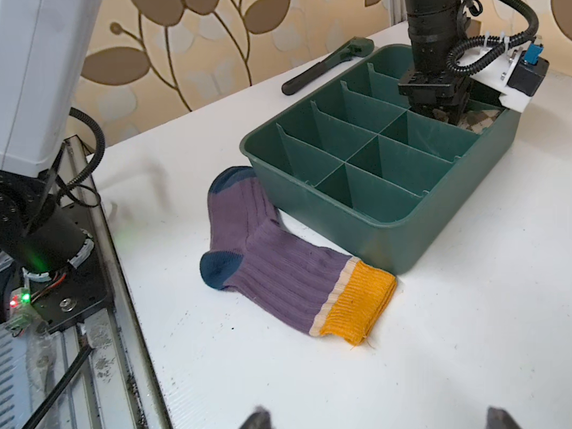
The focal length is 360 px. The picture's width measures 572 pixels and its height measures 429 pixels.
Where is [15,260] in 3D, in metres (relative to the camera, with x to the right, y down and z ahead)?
(-0.275, 0.047, 0.464)

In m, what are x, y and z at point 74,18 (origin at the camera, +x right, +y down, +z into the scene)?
(-0.152, -0.137, 0.324)

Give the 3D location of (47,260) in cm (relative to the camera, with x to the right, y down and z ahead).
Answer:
(-24.4, 4.8, 46.1)

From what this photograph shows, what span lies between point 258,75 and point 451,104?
20.80 inches

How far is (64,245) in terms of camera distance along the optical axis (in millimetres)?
467

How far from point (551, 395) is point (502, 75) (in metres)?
0.28

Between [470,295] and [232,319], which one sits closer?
[470,295]

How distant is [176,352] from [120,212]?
0.25 m

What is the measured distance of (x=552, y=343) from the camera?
25.9 cm

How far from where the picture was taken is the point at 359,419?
275 mm

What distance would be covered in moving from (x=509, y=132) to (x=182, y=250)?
0.42 m

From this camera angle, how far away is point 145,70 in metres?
0.73

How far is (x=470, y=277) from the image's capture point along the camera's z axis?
32.5cm

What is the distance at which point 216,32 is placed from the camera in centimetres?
74.2

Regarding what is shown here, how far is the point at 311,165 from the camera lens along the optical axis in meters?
0.44

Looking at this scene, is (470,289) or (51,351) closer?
(470,289)

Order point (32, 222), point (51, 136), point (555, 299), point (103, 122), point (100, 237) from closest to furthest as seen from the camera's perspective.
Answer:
point (555, 299)
point (51, 136)
point (32, 222)
point (100, 237)
point (103, 122)

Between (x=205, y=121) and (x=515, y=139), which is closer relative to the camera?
(x=515, y=139)

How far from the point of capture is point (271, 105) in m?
0.67

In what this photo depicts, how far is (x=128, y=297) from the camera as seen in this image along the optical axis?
1.464ft

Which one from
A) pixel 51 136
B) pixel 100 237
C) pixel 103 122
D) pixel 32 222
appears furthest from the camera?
pixel 103 122

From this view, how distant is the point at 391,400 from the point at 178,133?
54.5 centimetres

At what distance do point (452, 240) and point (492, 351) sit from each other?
0.401ft
